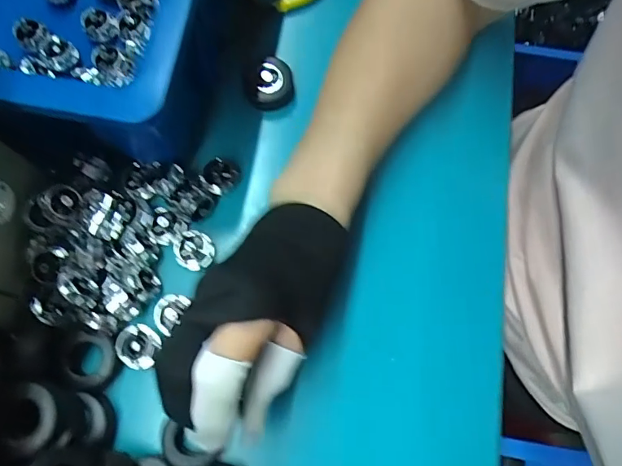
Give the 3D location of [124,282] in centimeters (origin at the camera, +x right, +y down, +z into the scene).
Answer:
(-12.0, 3.2, 30.1)

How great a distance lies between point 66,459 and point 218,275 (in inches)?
5.22

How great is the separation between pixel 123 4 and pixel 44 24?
0.07 metres

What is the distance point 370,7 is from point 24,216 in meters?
0.26

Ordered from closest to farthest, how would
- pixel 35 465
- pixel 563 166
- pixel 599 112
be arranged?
pixel 35 465 < pixel 599 112 < pixel 563 166

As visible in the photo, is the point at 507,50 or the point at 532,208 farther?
the point at 532,208

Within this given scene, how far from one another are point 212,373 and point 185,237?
124 millimetres

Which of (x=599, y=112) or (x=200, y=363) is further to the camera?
(x=599, y=112)

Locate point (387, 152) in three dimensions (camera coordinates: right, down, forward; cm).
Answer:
(5.1, -5.4, 31.4)

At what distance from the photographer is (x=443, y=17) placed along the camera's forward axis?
339 millimetres

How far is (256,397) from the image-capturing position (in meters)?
0.25

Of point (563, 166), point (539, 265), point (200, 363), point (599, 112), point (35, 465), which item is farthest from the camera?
point (539, 265)

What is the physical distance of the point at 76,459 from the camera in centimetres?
25.5

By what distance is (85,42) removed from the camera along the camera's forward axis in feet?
1.16

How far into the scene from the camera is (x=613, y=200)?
0.948 ft

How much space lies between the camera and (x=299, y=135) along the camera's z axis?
0.35 meters

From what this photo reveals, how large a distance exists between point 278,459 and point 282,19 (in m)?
0.32

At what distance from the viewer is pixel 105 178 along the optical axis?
318mm

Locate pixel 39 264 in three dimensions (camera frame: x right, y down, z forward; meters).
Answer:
(-0.166, 0.019, 0.286)

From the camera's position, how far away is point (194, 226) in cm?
31.8

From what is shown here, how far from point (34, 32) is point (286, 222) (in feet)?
0.80

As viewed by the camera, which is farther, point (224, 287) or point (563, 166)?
point (563, 166)

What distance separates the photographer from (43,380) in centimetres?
26.3
